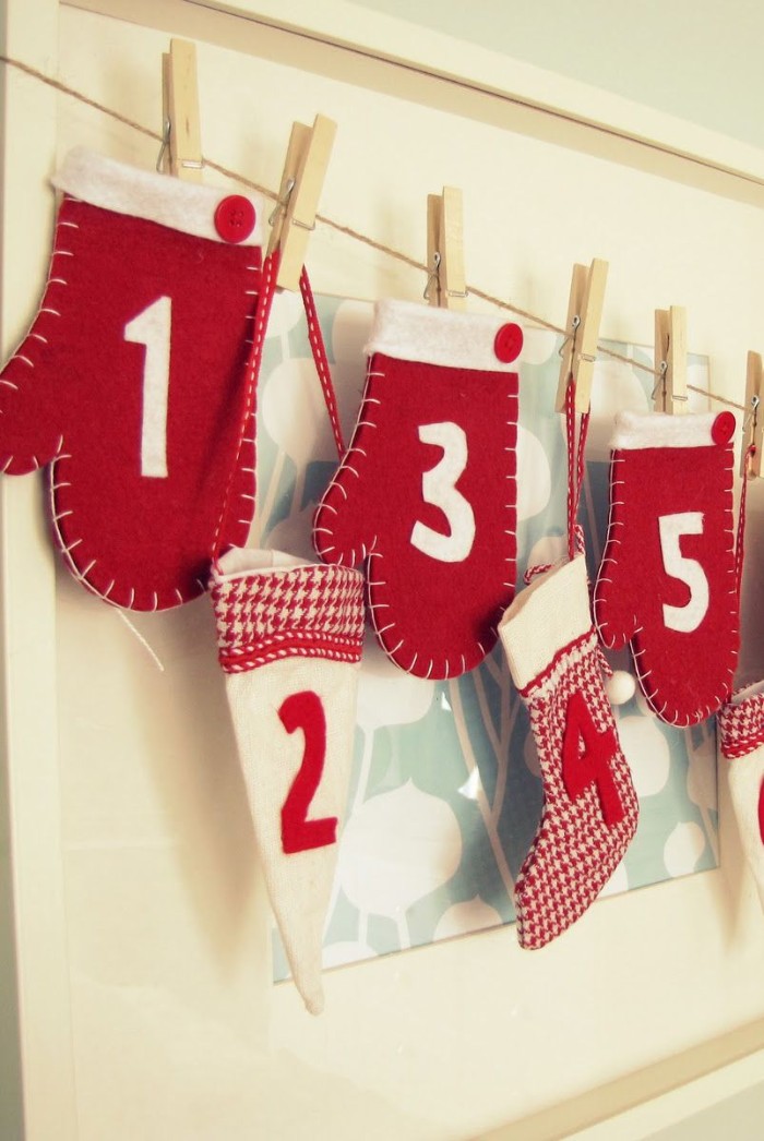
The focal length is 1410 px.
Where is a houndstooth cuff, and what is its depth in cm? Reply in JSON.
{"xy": [287, 614], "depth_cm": 55.7}
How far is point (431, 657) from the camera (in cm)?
61.5
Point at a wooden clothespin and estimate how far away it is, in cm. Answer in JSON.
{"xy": [300, 195], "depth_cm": 57.8}
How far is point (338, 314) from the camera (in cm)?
63.7
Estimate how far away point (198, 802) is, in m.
0.59
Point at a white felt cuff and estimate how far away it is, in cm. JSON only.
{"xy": [148, 195], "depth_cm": 54.9}
